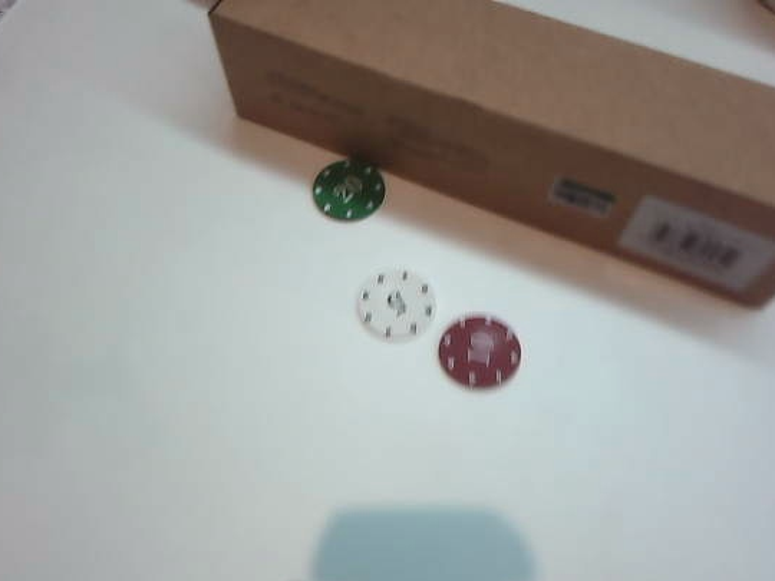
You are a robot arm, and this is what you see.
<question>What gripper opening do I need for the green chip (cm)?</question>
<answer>3.8 centimetres.</answer>
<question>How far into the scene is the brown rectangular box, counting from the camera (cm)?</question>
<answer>26.8 centimetres.</answer>
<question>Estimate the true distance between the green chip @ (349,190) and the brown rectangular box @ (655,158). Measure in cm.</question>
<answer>14.9 centimetres.</answer>
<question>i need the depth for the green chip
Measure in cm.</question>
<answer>34.8 centimetres.</answer>
